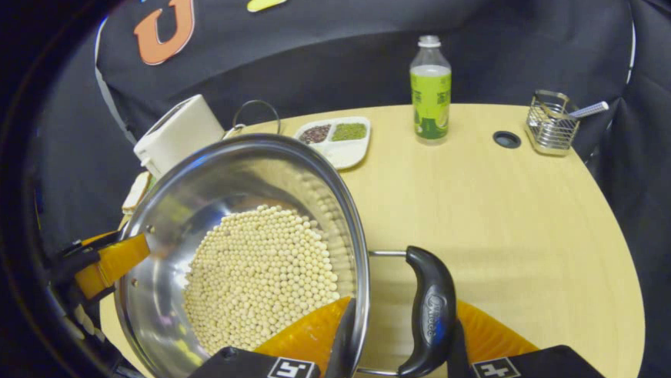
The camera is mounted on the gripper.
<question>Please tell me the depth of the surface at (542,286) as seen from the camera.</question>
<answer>192 millimetres</answer>
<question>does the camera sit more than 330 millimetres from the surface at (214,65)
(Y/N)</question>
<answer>Y</answer>
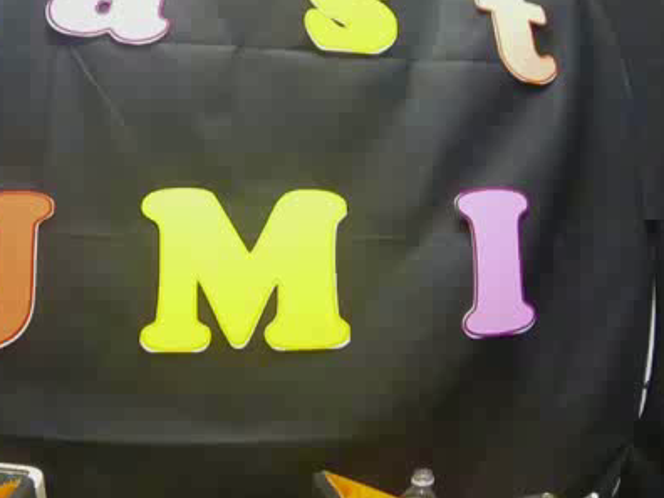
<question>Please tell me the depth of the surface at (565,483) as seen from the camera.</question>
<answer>998 millimetres</answer>
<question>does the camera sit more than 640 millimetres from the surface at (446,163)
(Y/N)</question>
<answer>Y</answer>
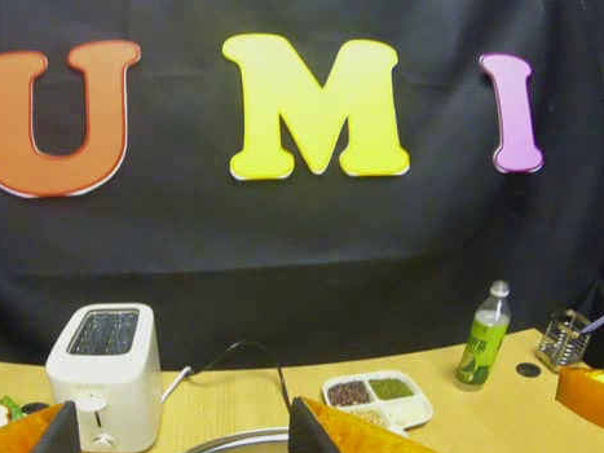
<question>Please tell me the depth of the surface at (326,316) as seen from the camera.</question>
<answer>778 millimetres</answer>
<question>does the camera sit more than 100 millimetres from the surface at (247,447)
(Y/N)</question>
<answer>Y</answer>
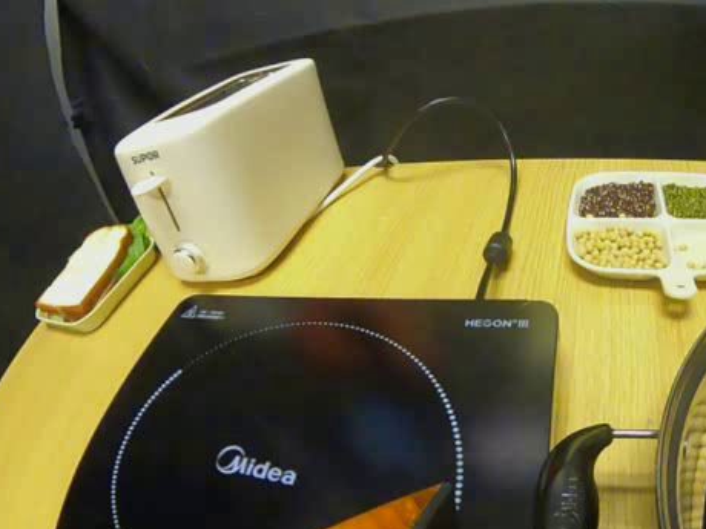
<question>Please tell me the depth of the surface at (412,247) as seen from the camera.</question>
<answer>407 millimetres</answer>
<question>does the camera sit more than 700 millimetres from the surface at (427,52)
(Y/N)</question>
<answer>N</answer>
